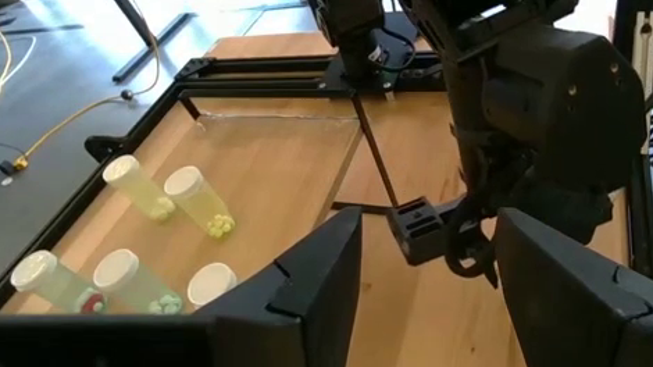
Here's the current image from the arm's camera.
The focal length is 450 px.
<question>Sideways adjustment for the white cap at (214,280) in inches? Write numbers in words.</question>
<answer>Four inches to the left.</answer>
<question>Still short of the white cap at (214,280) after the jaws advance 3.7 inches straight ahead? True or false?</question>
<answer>True.</answer>
